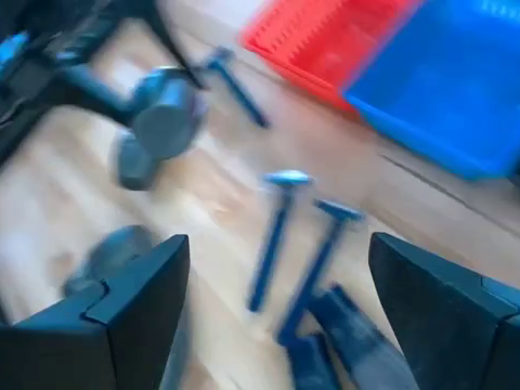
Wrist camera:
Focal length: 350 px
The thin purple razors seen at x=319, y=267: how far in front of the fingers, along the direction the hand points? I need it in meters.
Approx. 0.136 m.

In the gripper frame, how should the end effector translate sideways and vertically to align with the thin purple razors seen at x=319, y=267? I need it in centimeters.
Right: 3.8 cm, down: 9.0 cm.

